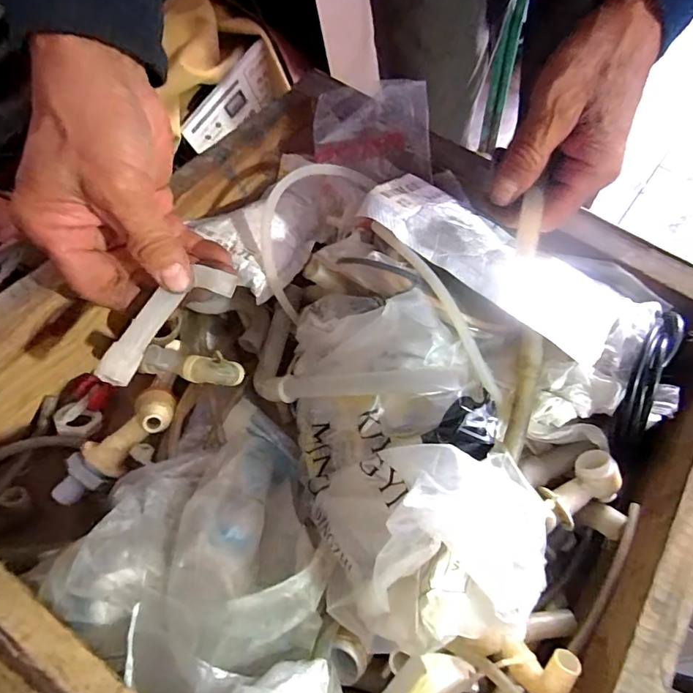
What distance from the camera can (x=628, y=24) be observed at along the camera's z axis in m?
0.24

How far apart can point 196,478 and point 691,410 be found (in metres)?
0.32

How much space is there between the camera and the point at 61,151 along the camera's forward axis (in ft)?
0.81

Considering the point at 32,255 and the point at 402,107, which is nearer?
the point at 402,107

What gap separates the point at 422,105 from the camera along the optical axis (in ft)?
1.20

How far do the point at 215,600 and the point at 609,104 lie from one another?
328 mm

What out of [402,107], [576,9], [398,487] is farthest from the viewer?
[576,9]

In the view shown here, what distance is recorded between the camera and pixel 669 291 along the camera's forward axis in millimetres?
308

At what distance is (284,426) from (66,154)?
203mm

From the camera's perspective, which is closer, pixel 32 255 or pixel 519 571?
pixel 519 571

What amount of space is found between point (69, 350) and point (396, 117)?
29.4cm

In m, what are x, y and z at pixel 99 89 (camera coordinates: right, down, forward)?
(-0.117, -0.124, 0.245)

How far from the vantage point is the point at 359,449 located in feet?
0.98

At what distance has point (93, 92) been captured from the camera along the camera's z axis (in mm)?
244

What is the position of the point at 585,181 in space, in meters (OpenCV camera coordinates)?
(0.150, -0.101, 0.270)

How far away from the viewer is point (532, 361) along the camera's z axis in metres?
0.30

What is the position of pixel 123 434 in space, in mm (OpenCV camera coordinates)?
(-136, 56, 302)

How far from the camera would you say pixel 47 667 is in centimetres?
15.1

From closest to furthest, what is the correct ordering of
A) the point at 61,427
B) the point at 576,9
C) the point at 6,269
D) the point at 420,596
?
the point at 420,596, the point at 61,427, the point at 576,9, the point at 6,269

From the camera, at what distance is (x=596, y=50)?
244mm

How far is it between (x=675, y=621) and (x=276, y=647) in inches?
7.98

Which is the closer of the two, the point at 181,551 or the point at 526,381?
the point at 181,551

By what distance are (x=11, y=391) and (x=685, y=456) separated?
42.5cm
